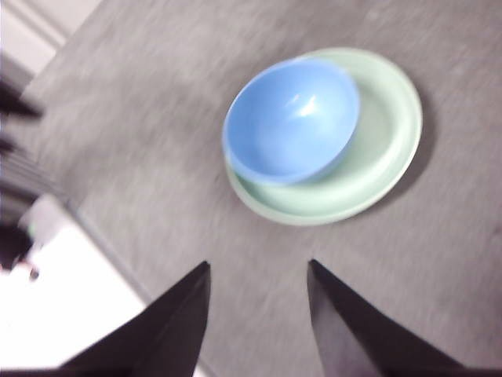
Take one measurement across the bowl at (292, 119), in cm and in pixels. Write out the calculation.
Real size ≈ 13.2 cm
Opposite edges: (224, 121), (356, 121)
Apparent size = 356 − 224 = 132 px
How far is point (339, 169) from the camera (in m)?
0.361
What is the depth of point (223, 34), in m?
0.511
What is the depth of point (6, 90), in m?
0.329
